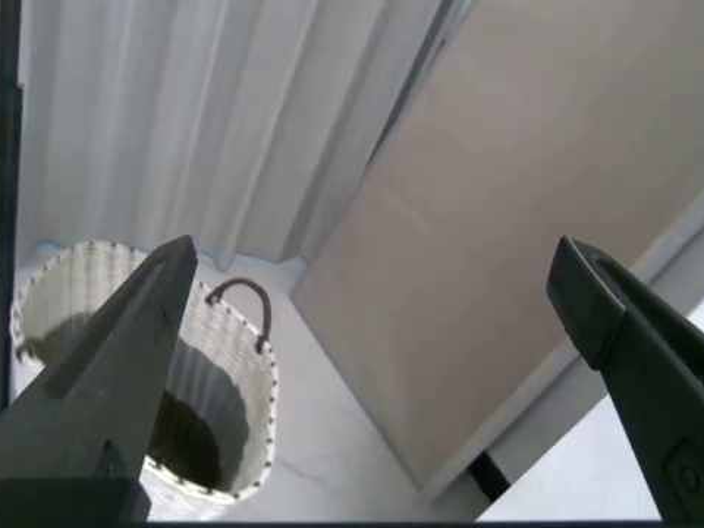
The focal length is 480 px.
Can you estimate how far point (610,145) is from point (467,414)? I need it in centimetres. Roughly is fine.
69 cm
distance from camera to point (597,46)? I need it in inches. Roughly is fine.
40 in
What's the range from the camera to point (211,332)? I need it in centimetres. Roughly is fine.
88 cm
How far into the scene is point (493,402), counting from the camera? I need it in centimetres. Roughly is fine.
113 cm
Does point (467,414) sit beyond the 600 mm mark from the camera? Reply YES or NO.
YES
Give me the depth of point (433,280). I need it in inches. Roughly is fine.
51 in
